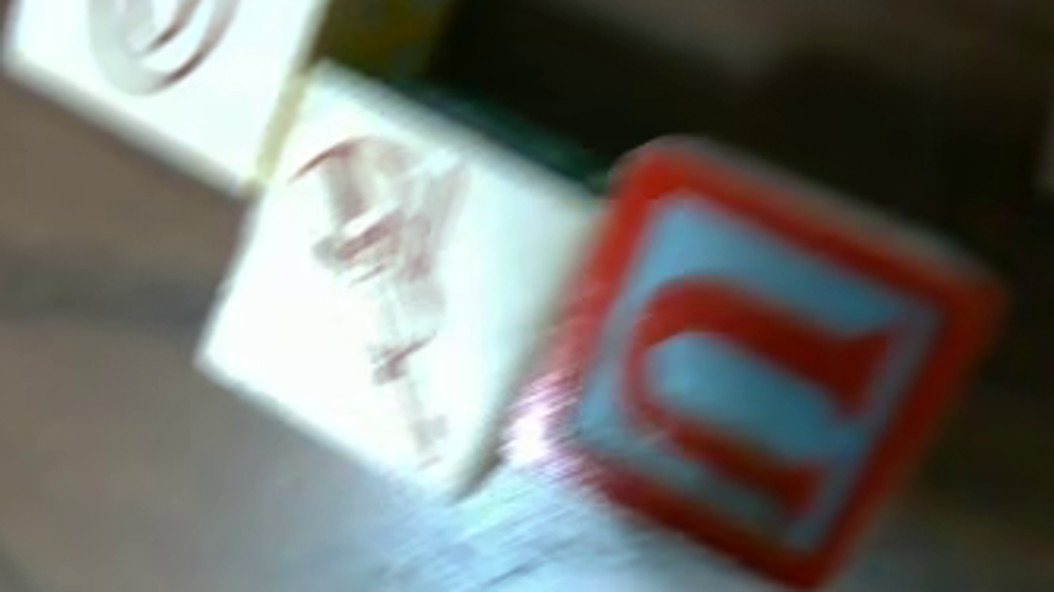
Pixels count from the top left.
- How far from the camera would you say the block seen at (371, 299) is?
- approximately 9.2 centimeters
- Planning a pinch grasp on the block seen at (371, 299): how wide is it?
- approximately 2.9 centimeters
